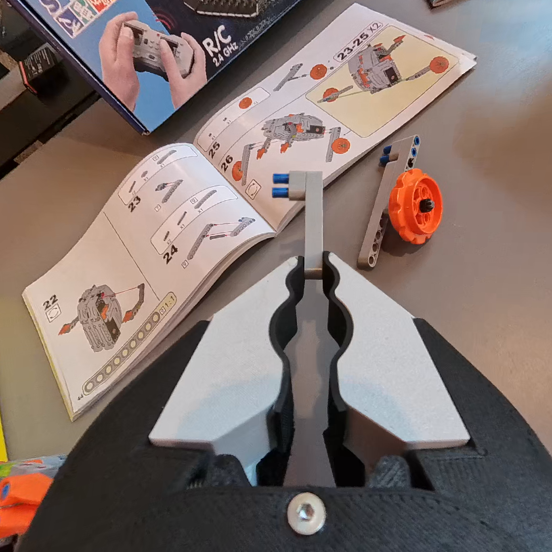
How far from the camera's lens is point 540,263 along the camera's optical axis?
15.6 centimetres

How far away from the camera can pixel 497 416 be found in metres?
0.062

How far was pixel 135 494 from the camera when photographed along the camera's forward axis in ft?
0.192

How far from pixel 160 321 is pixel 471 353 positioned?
0.614 feet

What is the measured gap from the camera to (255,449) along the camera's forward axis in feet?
0.232

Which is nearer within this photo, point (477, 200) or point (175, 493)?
point (175, 493)

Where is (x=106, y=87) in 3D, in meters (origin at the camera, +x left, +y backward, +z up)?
(0.119, -0.258, 0.135)

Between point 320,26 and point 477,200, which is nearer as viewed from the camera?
point 477,200

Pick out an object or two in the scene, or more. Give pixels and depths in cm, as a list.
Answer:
- open instruction booklet [163,235]: 23.9 cm
- orange wheel [414,205]: 16.9 cm

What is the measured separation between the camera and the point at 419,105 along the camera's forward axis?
0.217m

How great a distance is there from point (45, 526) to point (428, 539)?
6.0cm

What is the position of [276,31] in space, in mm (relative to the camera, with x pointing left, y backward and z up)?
(-3, -305, 221)

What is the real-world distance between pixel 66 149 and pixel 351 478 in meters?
0.387

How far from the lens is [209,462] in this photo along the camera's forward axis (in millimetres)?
63

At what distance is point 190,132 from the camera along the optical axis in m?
0.298

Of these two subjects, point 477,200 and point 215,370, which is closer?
point 215,370

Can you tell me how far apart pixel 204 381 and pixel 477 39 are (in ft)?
0.948

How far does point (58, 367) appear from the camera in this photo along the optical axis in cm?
25.0
